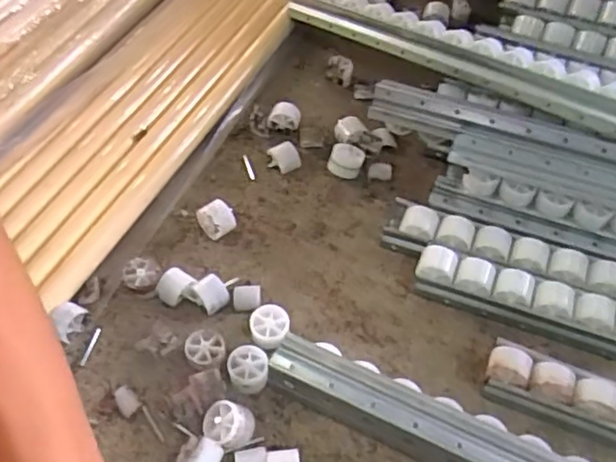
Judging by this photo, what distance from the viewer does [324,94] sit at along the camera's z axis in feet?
2.581

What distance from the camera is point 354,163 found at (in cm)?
68.1

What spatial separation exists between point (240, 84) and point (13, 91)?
0.855ft

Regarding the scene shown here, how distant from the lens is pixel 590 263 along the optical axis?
58.5 cm

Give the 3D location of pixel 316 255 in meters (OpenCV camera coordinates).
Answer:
(0.008, 0.025, 0.634)

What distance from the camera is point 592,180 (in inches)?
23.27

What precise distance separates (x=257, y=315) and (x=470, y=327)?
0.199 meters

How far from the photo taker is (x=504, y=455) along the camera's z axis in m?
0.479

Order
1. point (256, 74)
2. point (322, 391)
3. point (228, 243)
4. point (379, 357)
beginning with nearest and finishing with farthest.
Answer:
point (322, 391), point (379, 357), point (228, 243), point (256, 74)

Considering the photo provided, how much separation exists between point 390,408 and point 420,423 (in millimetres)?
26

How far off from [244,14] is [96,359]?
499mm

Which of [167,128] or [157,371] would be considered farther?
[167,128]

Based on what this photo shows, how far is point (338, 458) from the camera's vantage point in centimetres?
52.0

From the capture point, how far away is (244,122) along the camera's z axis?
74.0cm

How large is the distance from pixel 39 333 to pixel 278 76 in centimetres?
58.1

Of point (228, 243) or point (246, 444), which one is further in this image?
point (228, 243)

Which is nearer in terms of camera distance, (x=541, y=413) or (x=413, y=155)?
(x=541, y=413)

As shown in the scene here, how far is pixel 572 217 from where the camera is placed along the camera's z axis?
1.982ft

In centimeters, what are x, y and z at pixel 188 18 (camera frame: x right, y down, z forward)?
(-15.8, -28.1, 83.6)

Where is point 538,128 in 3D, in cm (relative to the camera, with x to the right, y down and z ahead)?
(22.7, -10.2, 62.3)

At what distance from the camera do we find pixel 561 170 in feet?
1.961

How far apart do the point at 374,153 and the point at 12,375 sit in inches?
19.71

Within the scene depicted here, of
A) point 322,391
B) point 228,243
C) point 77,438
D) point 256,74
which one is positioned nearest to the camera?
point 77,438
